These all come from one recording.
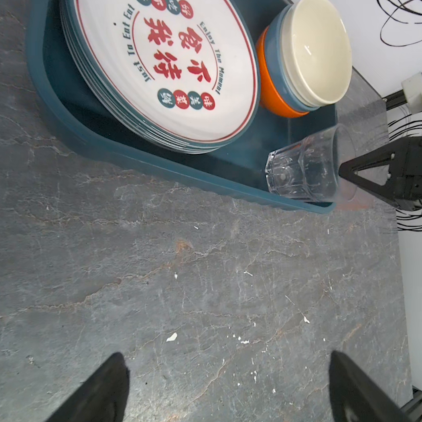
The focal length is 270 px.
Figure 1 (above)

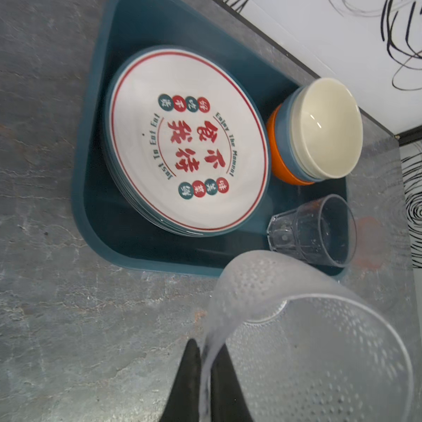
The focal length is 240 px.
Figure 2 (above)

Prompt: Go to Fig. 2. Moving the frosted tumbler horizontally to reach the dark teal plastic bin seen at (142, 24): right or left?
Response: Left.

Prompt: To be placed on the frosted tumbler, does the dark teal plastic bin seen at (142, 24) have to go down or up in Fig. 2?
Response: Down.

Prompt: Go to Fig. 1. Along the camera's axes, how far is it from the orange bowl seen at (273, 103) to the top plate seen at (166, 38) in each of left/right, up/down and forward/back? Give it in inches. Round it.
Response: Left by 5 inches, then up by 1 inch, then back by 3 inches.

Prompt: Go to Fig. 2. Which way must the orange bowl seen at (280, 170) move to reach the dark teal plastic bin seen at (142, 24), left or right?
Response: Left.

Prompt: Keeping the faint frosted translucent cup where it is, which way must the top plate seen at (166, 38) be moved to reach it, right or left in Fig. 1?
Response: Right.

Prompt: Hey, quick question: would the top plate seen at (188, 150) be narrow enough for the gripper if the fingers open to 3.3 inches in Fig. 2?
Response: No.

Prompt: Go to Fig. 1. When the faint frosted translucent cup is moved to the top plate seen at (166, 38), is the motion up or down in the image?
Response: Up.

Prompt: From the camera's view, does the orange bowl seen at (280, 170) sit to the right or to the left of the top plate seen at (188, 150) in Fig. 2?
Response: Right.

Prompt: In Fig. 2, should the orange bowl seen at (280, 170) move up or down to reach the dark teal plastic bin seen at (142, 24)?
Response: Up.

